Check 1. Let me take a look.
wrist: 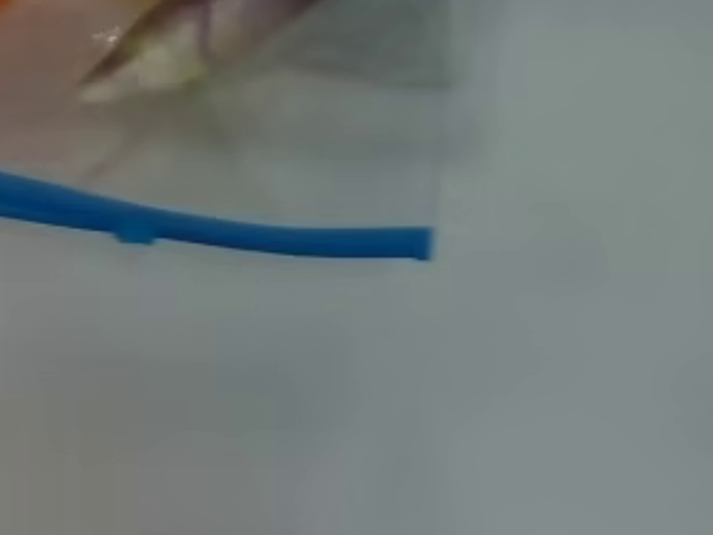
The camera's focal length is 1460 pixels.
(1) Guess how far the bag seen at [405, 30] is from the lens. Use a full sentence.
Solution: The bag seen at [405, 30] lies at roughly 0.50m from the camera.
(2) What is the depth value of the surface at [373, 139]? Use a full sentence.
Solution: The z-distance from the camera to the surface at [373, 139] is 0.49m.
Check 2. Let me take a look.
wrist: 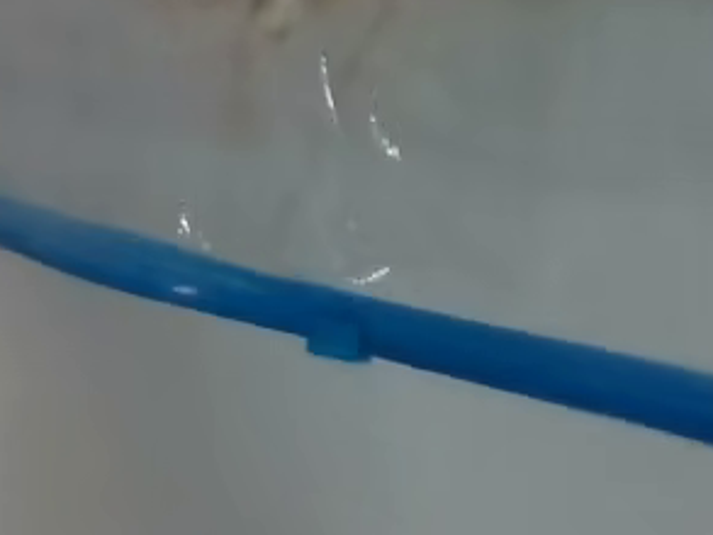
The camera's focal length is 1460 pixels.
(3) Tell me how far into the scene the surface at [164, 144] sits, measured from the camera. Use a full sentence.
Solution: Along the camera's viewing axis, the surface at [164, 144] is 0.40m out.
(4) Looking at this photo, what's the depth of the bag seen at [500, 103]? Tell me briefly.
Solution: The depth of the bag seen at [500, 103] is 0.30m.
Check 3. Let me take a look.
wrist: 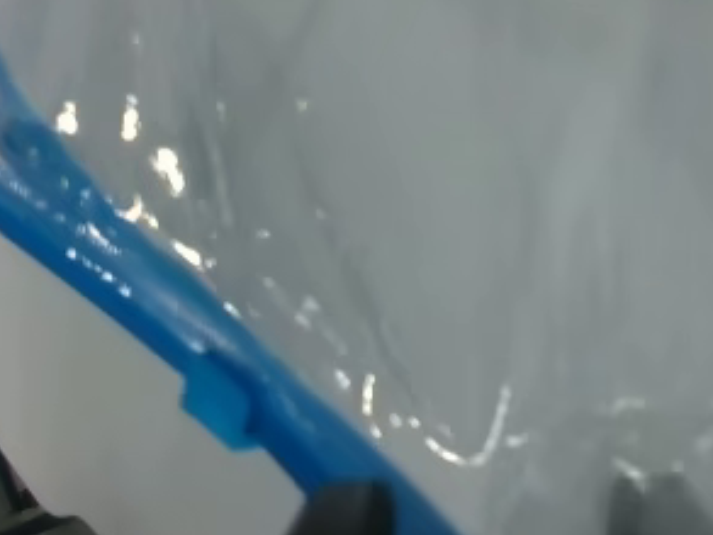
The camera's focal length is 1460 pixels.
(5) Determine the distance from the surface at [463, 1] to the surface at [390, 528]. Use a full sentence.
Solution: Between the surface at [463, 1] and the surface at [390, 528], the distance is 0.15m.
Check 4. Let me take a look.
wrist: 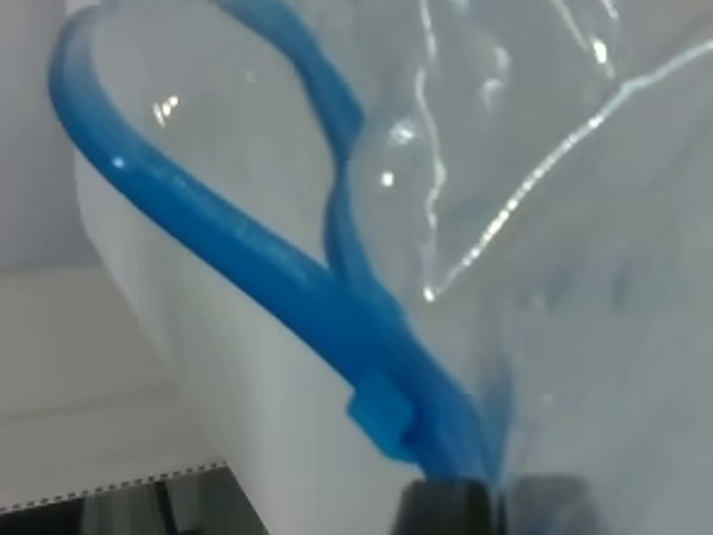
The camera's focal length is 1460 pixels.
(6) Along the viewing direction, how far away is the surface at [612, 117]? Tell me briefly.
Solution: The depth of the surface at [612, 117] is 0.32m.
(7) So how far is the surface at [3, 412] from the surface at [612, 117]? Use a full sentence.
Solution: In the real scene, the surface at [3, 412] and the surface at [612, 117] are separated by 1.18m, point to point.
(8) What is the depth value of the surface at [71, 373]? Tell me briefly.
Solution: The camera is separated from the surface at [71, 373] by 1.43m.
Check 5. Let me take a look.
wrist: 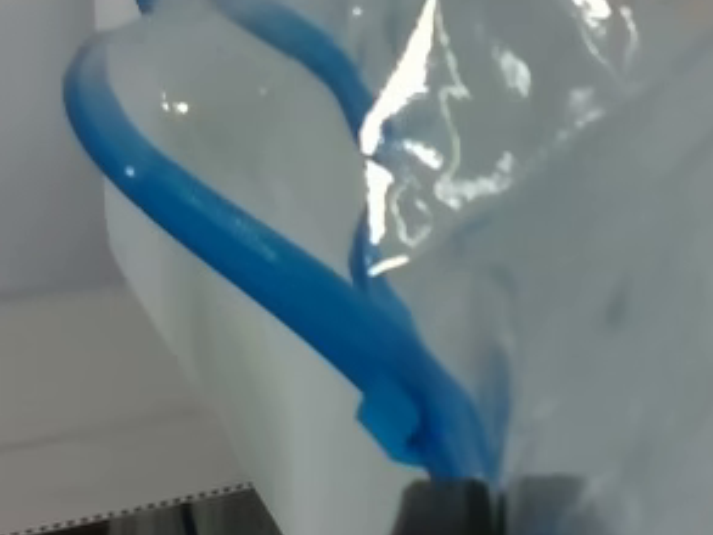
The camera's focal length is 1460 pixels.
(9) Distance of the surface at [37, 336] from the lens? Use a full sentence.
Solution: From the viewpoint of this photo, the surface at [37, 336] is 1.37m away.
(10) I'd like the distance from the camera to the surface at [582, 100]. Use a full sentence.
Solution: Seen from the camera, the surface at [582, 100] lies at a depth of 0.33m.
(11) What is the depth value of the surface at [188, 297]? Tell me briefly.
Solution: The depth of the surface at [188, 297] is 0.68m.
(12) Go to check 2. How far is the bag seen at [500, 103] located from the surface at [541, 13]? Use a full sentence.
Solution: The actual distance between the bag seen at [500, 103] and the surface at [541, 13] is close to 0.02m.
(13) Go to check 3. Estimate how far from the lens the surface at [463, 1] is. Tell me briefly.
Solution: The scene depth at the surface at [463, 1] is 0.24m.
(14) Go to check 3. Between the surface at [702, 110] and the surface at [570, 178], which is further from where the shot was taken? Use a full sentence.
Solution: Measured from the camera, the farther of the surface at [570, 178] and the surface at [702, 110] is the surface at [570, 178].
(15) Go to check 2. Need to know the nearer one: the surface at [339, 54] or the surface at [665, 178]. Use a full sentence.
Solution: Of the two, the surface at [339, 54] and the surface at [665, 178], the one nearest the camera is the surface at [665, 178].
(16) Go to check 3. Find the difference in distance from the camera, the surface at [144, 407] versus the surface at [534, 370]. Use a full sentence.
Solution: The extra depth of the surface at [144, 407] over the surface at [534, 370] is 0.16m.
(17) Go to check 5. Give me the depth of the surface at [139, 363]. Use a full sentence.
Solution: From where the picture was taken, the surface at [139, 363] is about 1.43m away.
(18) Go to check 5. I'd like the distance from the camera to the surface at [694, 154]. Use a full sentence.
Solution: The z-distance from the camera to the surface at [694, 154] is 0.30m.
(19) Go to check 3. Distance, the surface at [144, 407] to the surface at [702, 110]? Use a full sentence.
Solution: The surface at [702, 110] lies at a distance from the surface at [144, 407] of about 0.24m.
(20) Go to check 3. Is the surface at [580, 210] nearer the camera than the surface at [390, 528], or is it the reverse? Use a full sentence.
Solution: Of the surface at [580, 210] and the surface at [390, 528], the shallower in depth is the surface at [390, 528].
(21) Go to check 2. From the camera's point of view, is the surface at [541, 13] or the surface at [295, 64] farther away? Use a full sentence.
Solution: For the surface at [295, 64] versus the surface at [541, 13], the deeper object is the surface at [295, 64].
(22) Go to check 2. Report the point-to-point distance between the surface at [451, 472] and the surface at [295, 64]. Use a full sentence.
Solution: The straight-line distance between the surface at [451, 472] and the surface at [295, 64] is 0.10m.
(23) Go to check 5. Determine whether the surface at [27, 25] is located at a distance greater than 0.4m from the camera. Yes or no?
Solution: Yes.
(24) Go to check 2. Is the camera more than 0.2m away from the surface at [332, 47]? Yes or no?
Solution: Yes.
